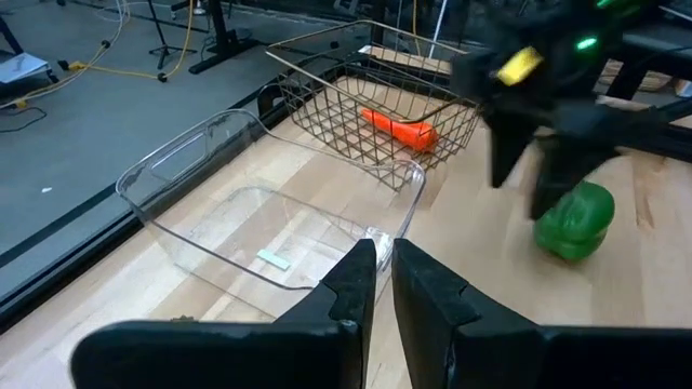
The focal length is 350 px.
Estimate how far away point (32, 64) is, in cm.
237.9
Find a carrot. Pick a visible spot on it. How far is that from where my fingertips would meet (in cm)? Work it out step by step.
Where the fingertips would meet: pixel (381, 258), depth ~ 11.0 cm
Carrot: pixel (400, 129), depth ~ 52.3 cm
Ahead = object depth - fingertip depth = 52.3 - 11.0 = 41.3 cm
Right of the fingertips ~ 6.6 cm
Down from the fingertips ~ -12.1 cm
Straight-line distance = sqrt(ahead**2 + right**2 + down**2) = sqrt(41.3**2 + 6.6**2 + (-12.1)**2) = 43.5 cm
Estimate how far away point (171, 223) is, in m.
0.422
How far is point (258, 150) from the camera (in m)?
0.532
